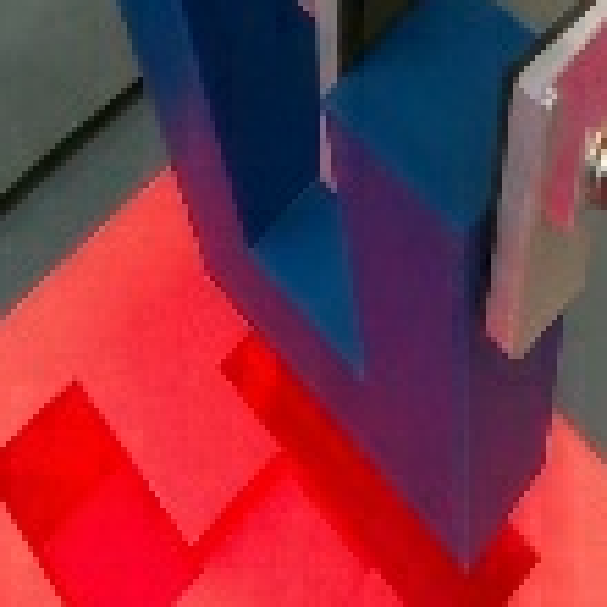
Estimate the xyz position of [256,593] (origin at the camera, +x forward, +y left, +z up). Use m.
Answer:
(0.249, 0.013, -0.063)

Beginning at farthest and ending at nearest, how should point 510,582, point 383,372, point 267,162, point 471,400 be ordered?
point 510,582 > point 267,162 > point 383,372 > point 471,400

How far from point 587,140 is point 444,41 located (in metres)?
0.039

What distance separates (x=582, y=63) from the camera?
0.107 m

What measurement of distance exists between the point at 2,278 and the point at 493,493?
25.5 cm

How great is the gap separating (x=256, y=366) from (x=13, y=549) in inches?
3.37

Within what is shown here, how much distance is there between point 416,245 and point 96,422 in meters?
0.182

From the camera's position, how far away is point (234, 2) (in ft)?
0.582

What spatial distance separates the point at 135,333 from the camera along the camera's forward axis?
0.284 metres

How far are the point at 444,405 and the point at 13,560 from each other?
0.493ft

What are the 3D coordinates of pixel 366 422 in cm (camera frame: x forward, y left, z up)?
(20.6, -1.5, -2.1)

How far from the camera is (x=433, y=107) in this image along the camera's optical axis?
0.441 ft

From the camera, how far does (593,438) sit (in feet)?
0.992

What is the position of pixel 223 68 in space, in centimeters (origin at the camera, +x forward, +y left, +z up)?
(18.3, 1.6, 3.6)

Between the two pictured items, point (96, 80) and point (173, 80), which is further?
point (96, 80)

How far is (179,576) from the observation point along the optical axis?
289 millimetres

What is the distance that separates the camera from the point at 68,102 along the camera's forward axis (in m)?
0.398

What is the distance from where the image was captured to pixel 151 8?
181 millimetres

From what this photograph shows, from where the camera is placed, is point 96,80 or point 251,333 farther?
point 96,80

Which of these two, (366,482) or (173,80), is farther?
(366,482)

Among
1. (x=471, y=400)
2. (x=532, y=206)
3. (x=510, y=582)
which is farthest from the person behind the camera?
(x=510, y=582)

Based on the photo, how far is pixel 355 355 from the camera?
0.645ft

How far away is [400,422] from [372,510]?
87 millimetres
